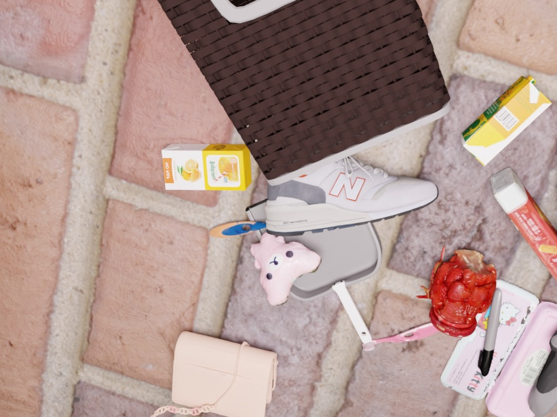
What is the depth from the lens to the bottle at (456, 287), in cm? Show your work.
Edge pixels: (481, 253), (437, 330)
Physical size across the view: about 12.5 cm
Size in the image = sqrt((481 - 437)^2 + (330 - 253)^2) = 89 px
Focal length: about 620 px
Distance = focal length * physical size / size in the image = 620 * 12.5 / 89 = 87.1 cm
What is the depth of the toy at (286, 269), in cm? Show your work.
Edge pixels: (317, 253), (269, 303)
Physical size across the view: about 9.9 cm
Size in the image = sqrt((317 - 269)^2 + (303 - 253)^2) = 69 px
Distance = focal length * physical size / size in the image = 620 * 9.9 / 69 = 89.0 cm
